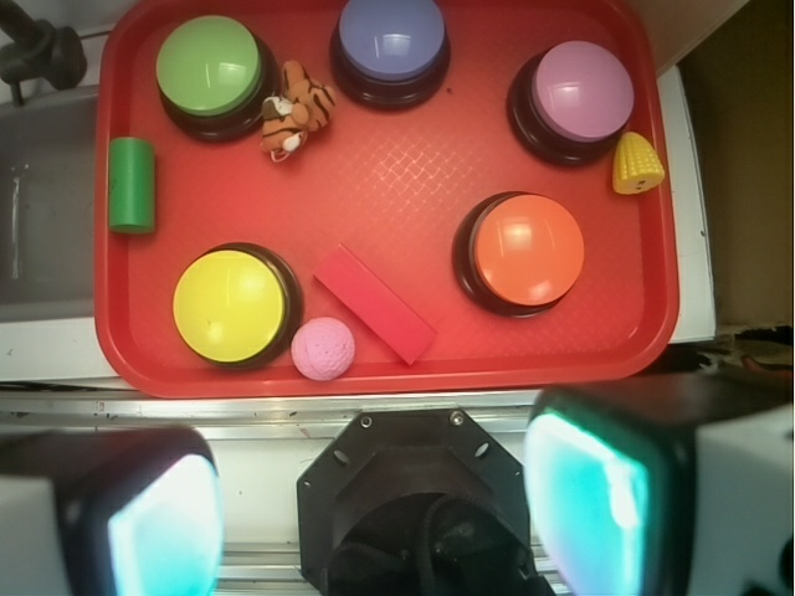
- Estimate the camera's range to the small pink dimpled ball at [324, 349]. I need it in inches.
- 10 in
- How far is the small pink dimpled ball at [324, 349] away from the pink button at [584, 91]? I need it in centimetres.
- 24 cm
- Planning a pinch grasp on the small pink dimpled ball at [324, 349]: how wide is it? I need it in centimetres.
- 4 cm
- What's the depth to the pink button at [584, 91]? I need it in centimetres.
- 26 cm
